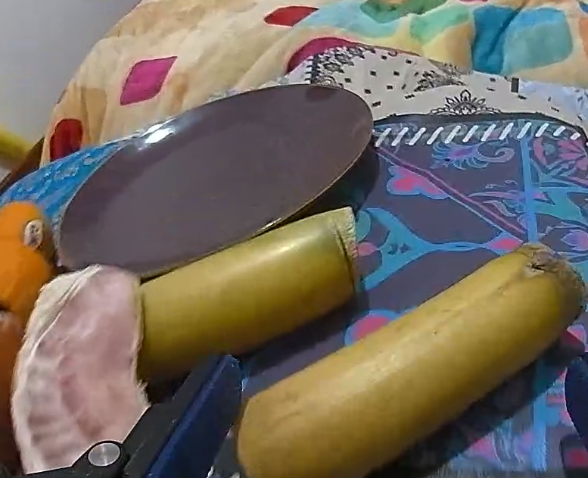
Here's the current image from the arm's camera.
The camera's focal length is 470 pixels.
<question>I'd like to know how much farther point (309, 123) is than point (398, 165) from where the camera is. (in centimeters) Tell me briefly.</question>
<answer>The gap is 4.7cm.</answer>
<question>I'd like to know how much farther the peeled pomelo segment at pixel (74, 366) is than point (480, 376) from where the camera is. (in centimeters) Tell me briefly.</question>
<answer>The gap is 2.3cm.</answer>
<question>I'd like to know how much farther point (202, 282) is than point (486, 282) from where the camera is. (in centimeters) Tell me briefly.</question>
<answer>The gap is 4.2cm.</answer>
<question>distance from camera to point (94, 331) in centimeters? Tell me briefly.</question>
<answer>About 14.0cm.</answer>
<question>Tell me the distance from the viewpoint to point (144, 374). (in centimeters) Tell me briefly.</question>
<answer>It's about 15.5cm away.</answer>
<question>What's the length of the vector from the peeled pomelo segment at pixel (74, 366) to point (309, 123) in centimeters? Tell me briefly.</question>
<answer>Approximately 20.0cm.</answer>
